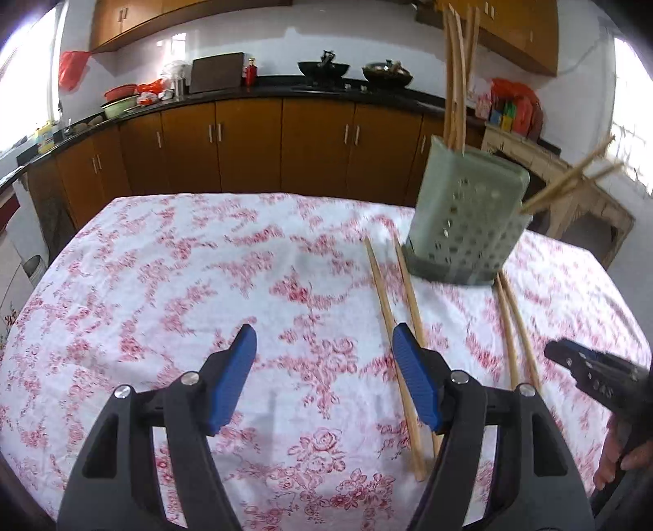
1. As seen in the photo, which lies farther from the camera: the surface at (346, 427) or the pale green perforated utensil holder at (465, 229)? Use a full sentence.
Between the surface at (346, 427) and the pale green perforated utensil holder at (465, 229), the greater distance from the camera belongs to the pale green perforated utensil holder at (465, 229).
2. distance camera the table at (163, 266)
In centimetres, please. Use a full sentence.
The distance from the camera to the table at (163, 266) is 24.5 centimetres.
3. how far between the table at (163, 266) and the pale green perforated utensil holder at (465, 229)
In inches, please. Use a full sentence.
The vector from the table at (163, 266) to the pale green perforated utensil holder at (465, 229) has a length of 13.0 inches.
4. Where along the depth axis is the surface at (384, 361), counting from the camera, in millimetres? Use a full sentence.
The z-distance from the camera to the surface at (384, 361) is 191 millimetres.
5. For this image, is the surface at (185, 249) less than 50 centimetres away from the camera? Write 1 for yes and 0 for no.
1
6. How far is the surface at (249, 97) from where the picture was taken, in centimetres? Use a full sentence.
The camera sees the surface at (249, 97) at a depth of 106.3 centimetres.
